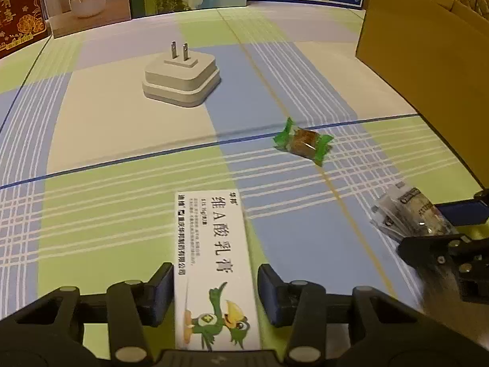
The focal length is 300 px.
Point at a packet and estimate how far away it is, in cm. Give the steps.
Location: (300, 141)
Opposite edges: (281, 131), (327, 151)
Size in the image = sqrt((327 - 281)**2 + (151 - 131)**2) = 50 px
Physical size ~ 4.1 cm
Distance = focal length * physical size / size in the image = 300 * 4.1 / 50 = 24.6 cm
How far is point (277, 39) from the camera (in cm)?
36.2
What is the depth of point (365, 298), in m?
0.084
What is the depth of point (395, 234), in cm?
18.1
